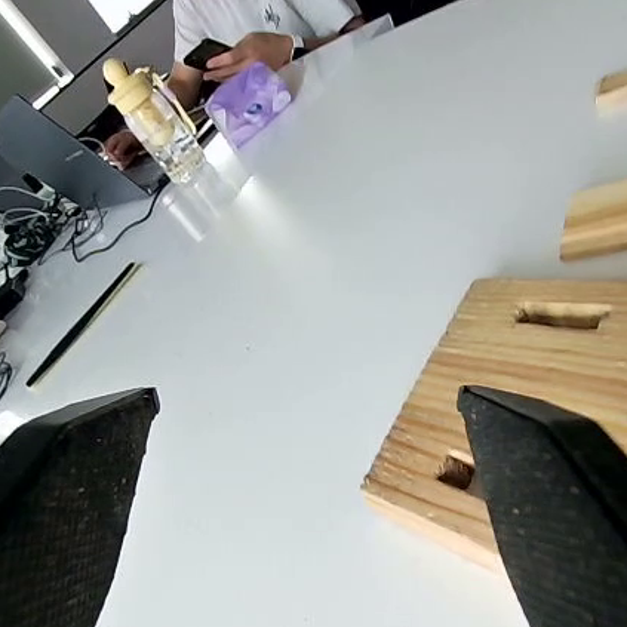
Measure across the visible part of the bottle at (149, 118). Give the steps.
True span: about 8.5 cm
Edge pixels: (134, 132), (175, 98)
Apparent span = sqrt((175 - 134)^2 + (132 - 98)^2) = 53 px
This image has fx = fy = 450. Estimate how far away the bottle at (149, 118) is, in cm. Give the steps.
Depth = focal length * true span / apparent span = 450 * 8.5 / 53 = 72.2 cm
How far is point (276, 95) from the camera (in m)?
0.692
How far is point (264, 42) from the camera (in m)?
0.830
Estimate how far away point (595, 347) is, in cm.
19.1
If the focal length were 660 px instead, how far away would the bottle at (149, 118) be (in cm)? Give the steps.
Depth = focal length * true span / apparent span = 660 * 8.5 / 53 = 105.8 cm
